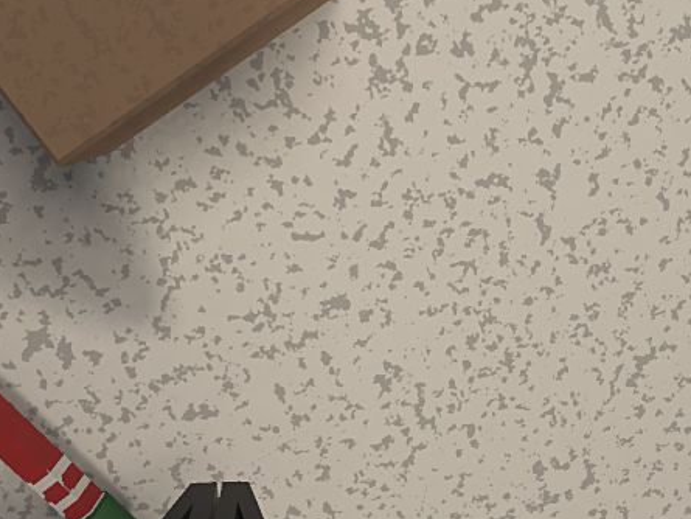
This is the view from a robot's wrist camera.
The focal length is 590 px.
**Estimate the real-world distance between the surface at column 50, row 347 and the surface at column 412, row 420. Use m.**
Around 0.087 meters.

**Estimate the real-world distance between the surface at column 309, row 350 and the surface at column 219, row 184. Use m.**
Around 0.044 meters.

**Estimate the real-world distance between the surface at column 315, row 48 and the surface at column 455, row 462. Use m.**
Around 0.106 meters.

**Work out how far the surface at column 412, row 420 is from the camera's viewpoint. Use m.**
Around 0.148 meters.

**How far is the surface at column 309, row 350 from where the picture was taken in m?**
Somewhere near 0.138 meters.

